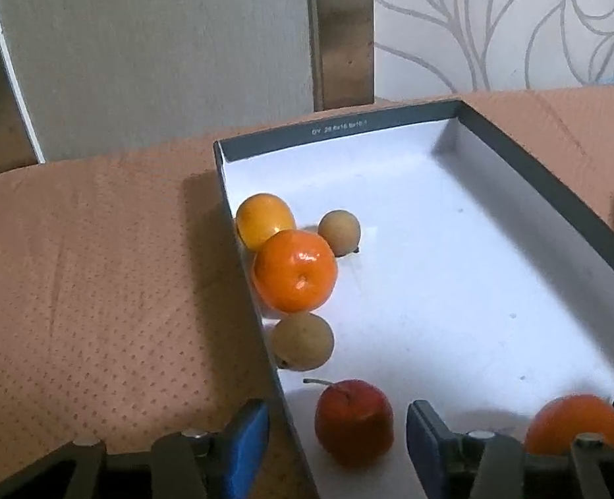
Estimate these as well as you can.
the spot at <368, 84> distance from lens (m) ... 0.459
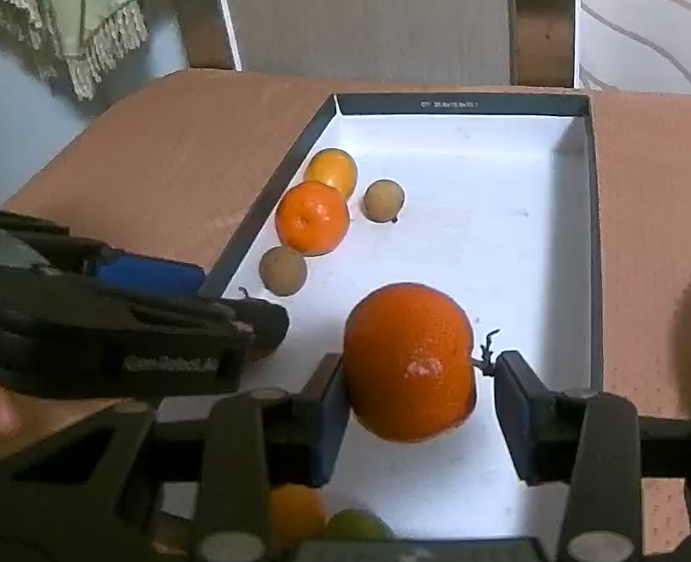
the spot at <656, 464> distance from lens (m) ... 0.086
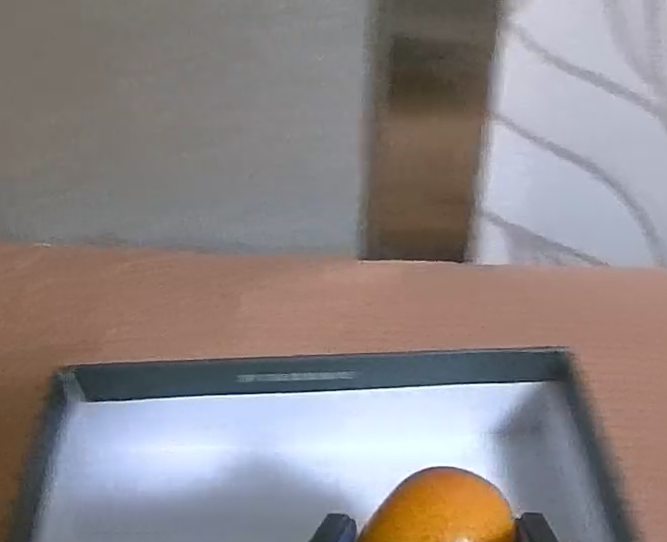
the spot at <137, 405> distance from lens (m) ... 0.247
